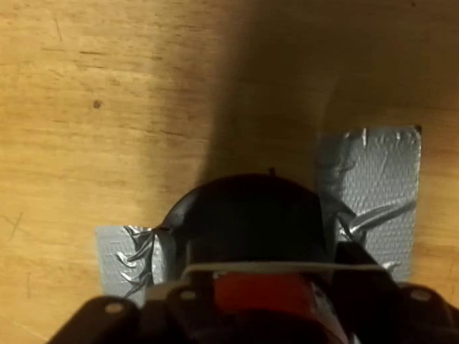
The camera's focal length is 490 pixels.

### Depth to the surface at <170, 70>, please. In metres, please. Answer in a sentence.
The depth of the surface at <170, 70> is 0.235 m.

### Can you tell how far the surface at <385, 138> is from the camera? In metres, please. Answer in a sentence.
From the lens, the surface at <385, 138> is about 0.244 m away.

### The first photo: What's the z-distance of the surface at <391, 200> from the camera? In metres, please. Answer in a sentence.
The distance from the camera to the surface at <391, 200> is 0.254 m.

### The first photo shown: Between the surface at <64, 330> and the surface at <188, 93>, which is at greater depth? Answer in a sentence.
Out of the surface at <64, 330> and the surface at <188, 93>, the one further from the camera is the surface at <188, 93>.

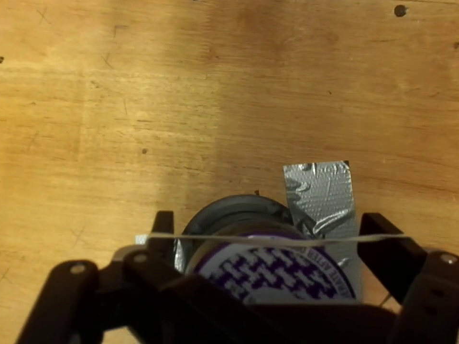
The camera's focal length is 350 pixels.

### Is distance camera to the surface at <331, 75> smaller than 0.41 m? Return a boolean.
True

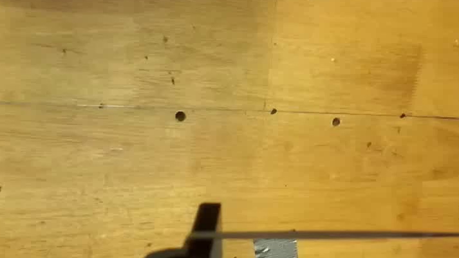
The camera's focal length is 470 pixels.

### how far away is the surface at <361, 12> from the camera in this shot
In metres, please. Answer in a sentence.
The photo places the surface at <361, 12> at a depth of 0.448 m.

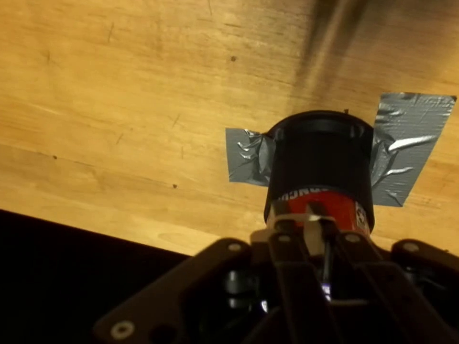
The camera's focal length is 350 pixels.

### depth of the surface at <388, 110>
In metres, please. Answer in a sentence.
From where the picture was taken, the surface at <388, 110> is about 0.260 m away.

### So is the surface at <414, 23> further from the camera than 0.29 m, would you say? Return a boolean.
False

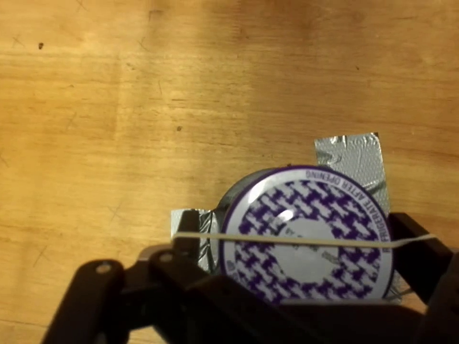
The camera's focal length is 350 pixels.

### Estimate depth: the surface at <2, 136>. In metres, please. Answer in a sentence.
The camera depth at the surface at <2, 136> is 0.292 m.

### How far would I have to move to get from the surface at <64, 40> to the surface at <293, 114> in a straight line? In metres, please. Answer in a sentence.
distance from the surface at <64, 40> to the surface at <293, 114> is roughly 0.204 m

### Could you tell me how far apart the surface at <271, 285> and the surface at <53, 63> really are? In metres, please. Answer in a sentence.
distance from the surface at <271, 285> to the surface at <53, 63> is roughly 0.272 m

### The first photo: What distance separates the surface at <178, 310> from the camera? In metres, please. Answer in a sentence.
The camera depth at the surface at <178, 310> is 0.116 m.

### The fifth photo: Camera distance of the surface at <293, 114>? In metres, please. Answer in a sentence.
The surface at <293, 114> sits 0.276 m from the camera.

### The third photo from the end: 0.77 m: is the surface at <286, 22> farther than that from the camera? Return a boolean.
False

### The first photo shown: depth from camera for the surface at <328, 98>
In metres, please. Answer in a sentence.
Measured from the camera, the surface at <328, 98> is 0.238 m away.

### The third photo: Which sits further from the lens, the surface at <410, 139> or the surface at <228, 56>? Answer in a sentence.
Comparing the surface at <228, 56> with the surface at <410, 139>, the object at greater depth is the surface at <410, 139>.

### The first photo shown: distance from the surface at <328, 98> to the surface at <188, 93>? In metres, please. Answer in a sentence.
A straight line from the surface at <328, 98> to the surface at <188, 93> would be 0.066 m long.

